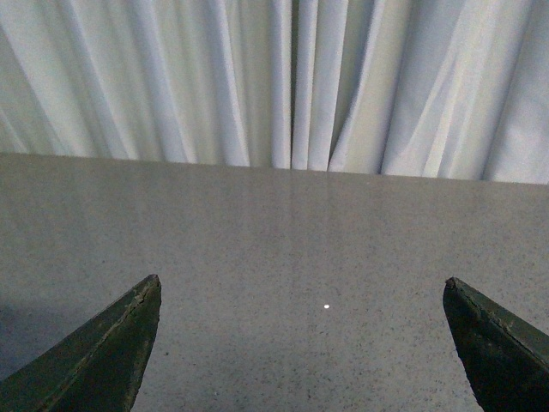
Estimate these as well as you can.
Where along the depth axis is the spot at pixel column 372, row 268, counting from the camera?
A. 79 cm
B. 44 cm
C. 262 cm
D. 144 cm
B
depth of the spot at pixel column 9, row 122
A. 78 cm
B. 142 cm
A
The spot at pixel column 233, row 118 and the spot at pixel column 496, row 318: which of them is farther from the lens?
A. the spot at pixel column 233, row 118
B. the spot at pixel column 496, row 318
A
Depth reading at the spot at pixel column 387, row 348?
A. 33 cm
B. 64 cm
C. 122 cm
A
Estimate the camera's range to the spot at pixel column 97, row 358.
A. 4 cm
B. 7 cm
B
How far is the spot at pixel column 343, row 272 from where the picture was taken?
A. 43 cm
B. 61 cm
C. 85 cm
A
